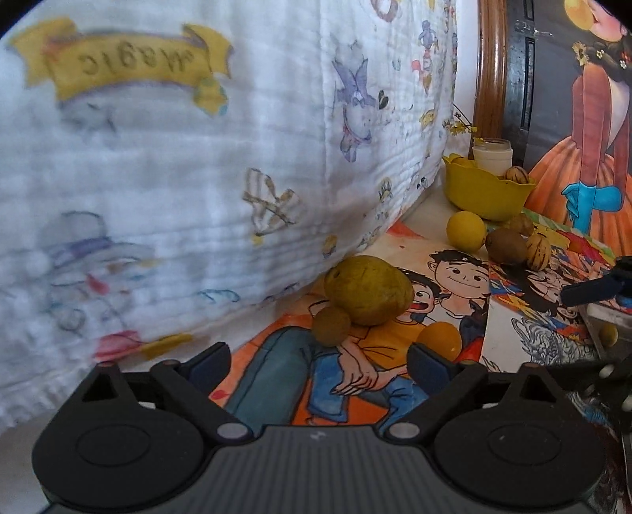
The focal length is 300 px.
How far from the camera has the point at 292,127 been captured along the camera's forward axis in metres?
0.115

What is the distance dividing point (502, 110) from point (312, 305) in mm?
665

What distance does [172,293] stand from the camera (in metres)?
0.103

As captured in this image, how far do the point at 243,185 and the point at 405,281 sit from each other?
0.500ft

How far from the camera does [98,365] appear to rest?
0.267 ft

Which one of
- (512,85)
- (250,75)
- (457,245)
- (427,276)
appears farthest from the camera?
(512,85)

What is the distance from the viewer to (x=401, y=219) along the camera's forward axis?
43.7 centimetres

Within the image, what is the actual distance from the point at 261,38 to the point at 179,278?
97 mm

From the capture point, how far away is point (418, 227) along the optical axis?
0.427 metres

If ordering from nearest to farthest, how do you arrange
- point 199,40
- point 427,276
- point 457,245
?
point 199,40
point 427,276
point 457,245

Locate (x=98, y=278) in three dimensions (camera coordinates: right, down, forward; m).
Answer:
(-0.070, 0.001, 0.074)

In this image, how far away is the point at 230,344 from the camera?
175mm

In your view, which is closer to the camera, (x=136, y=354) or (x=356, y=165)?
(x=136, y=354)

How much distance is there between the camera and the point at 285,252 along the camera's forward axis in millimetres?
146

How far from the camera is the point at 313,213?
0.149 m

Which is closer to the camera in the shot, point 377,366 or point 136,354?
point 136,354

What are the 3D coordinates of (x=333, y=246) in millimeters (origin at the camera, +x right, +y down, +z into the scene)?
(9, -18, 185)

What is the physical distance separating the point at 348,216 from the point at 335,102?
0.073 m

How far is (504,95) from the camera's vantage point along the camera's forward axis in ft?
1.623

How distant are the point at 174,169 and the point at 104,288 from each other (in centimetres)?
4.6

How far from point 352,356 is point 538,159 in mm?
900

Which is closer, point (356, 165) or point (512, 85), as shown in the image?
point (356, 165)

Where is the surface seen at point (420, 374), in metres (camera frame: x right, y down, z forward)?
(0.043, 0.043, 0.115)
